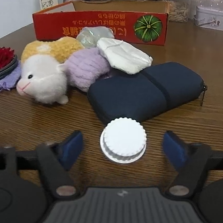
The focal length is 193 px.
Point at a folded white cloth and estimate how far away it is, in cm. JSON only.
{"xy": [123, 56], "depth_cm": 22.8}
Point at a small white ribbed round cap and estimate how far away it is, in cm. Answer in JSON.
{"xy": [123, 139], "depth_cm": 15.3}
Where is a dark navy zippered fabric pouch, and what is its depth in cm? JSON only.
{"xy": [146, 91], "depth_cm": 20.2}
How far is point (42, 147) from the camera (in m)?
0.084
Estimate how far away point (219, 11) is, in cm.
52.3
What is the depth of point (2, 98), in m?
0.238
